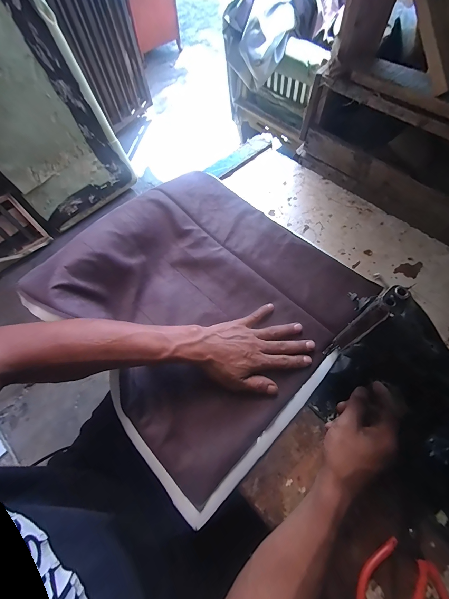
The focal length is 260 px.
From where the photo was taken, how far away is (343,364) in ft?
1.39

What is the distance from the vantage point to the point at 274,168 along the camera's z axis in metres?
0.64

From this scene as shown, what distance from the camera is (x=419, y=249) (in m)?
0.52

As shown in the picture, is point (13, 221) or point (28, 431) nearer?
point (28, 431)

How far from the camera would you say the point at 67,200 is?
1397mm

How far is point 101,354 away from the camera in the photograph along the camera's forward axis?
0.32m

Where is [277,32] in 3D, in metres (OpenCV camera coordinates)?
(0.226, -1.128, 1.112)

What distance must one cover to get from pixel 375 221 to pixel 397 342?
0.38m

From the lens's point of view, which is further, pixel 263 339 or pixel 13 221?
pixel 13 221

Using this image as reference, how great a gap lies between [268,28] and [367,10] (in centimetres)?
90.8

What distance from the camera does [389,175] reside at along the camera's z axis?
0.60 m

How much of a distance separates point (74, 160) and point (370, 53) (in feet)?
4.45

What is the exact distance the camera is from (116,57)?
1.92 metres

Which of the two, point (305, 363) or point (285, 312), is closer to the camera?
point (305, 363)

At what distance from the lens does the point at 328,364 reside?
420 mm

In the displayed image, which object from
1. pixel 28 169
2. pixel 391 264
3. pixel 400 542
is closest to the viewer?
pixel 400 542

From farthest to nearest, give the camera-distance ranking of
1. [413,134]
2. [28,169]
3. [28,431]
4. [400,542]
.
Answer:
[28,169], [28,431], [413,134], [400,542]

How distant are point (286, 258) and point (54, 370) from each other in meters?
0.41

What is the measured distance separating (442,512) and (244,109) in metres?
1.89

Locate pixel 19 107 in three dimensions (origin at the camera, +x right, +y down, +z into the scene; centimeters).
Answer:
(-85.9, -80.4, 110.3)

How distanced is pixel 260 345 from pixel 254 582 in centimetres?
27.2

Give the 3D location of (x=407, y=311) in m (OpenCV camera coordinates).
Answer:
(0.182, 0.012, 0.261)

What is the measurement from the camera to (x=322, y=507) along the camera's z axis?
29.7 centimetres
